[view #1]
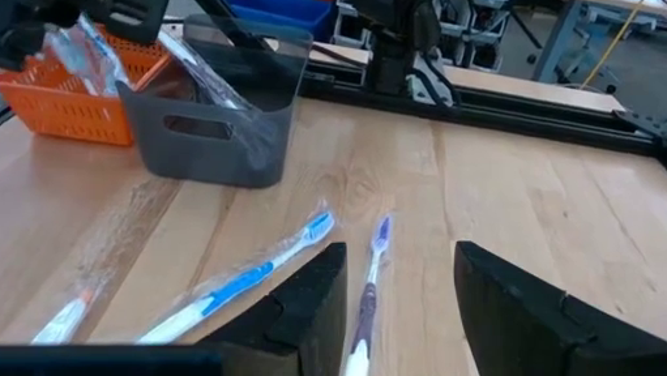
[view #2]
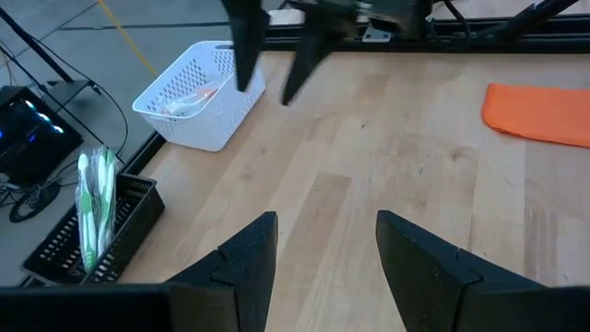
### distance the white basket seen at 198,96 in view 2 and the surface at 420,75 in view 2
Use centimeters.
37.2

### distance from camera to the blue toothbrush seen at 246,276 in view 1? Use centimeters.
29.8

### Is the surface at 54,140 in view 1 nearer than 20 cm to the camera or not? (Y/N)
N

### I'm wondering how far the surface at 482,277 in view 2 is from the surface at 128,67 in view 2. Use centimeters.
329.8

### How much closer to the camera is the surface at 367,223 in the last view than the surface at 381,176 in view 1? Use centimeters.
7.3

